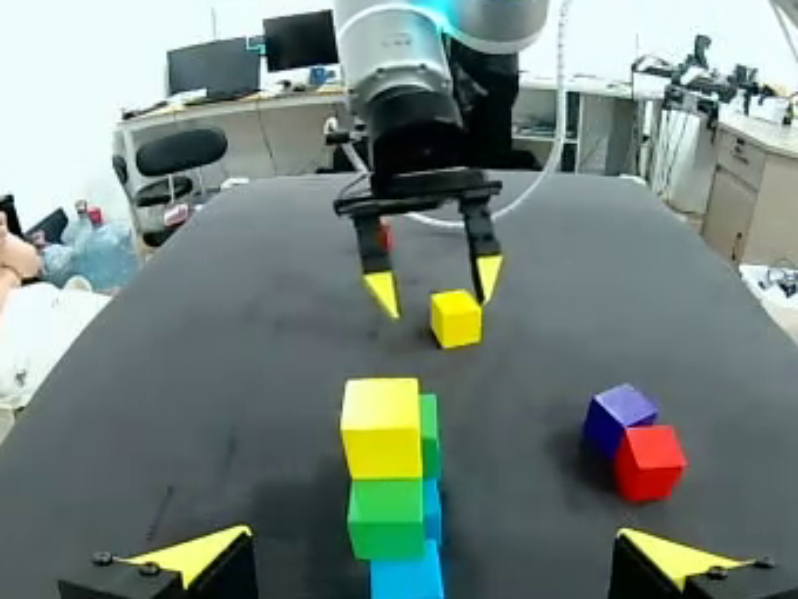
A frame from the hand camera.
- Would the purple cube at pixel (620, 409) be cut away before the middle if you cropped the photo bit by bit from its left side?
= no
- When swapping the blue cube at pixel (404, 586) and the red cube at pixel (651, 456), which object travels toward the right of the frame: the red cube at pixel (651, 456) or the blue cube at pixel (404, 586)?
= the blue cube
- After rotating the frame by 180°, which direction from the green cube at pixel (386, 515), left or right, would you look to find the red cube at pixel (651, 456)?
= left
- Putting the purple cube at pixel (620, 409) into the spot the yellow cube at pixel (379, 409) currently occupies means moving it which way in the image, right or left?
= left
